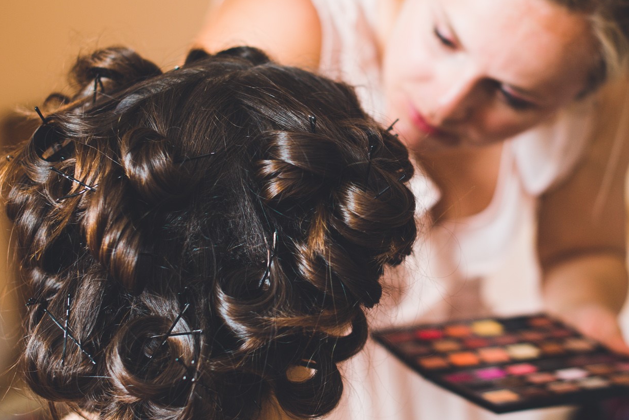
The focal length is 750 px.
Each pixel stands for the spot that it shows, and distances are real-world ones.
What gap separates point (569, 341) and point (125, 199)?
52cm

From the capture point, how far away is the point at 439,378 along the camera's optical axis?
0.66 meters

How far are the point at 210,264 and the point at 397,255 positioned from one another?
0.14 meters

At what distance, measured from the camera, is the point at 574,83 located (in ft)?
2.46

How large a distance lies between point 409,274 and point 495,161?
0.81ft

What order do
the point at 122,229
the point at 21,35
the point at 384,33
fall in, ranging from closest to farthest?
1. the point at 122,229
2. the point at 384,33
3. the point at 21,35

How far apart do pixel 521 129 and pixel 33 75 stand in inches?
30.1

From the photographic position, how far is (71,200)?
0.48 meters

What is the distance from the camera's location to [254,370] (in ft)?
1.62

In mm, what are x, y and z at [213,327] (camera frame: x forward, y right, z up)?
(474, -62, -73)

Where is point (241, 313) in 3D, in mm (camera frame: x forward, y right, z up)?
(456, -43, -62)

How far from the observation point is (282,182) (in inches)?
18.1

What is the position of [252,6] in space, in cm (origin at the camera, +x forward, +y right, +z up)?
(77, -6, 21)

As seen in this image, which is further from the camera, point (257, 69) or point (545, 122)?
point (545, 122)

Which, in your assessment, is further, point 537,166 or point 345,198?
point 537,166

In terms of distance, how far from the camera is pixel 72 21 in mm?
1172

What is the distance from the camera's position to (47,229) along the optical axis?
50 centimetres

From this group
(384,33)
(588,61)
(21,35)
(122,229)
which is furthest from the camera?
(21,35)

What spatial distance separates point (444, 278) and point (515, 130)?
27 centimetres

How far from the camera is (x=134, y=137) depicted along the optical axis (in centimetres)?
47

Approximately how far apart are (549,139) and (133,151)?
0.69m

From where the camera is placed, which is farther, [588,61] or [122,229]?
[588,61]

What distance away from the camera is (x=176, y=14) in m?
1.26
